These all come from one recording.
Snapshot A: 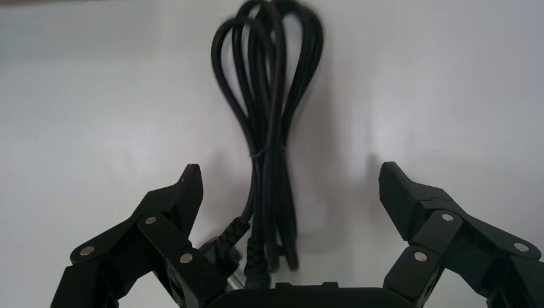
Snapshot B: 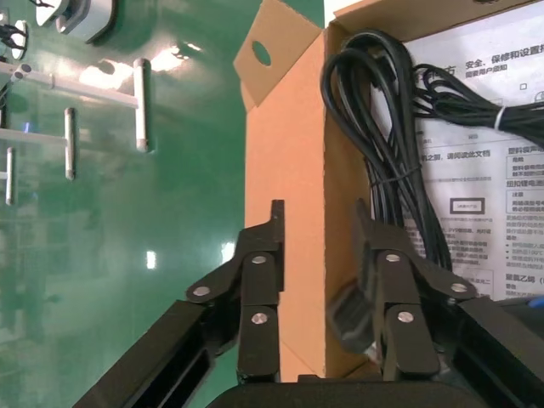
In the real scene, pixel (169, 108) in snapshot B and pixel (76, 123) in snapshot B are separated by 916 millimetres, point to point.
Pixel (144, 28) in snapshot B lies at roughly 1976 millimetres from the camera.
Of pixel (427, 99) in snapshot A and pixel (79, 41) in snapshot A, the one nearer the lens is pixel (427, 99) in snapshot A.
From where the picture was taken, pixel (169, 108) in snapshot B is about 1812 millimetres away.
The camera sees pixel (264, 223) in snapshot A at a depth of 174 millimetres.
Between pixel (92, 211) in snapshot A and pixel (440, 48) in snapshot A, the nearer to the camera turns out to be pixel (440, 48) in snapshot A.
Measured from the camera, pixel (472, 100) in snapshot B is 228 millimetres away.
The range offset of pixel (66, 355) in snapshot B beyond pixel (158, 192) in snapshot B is 452 millimetres.
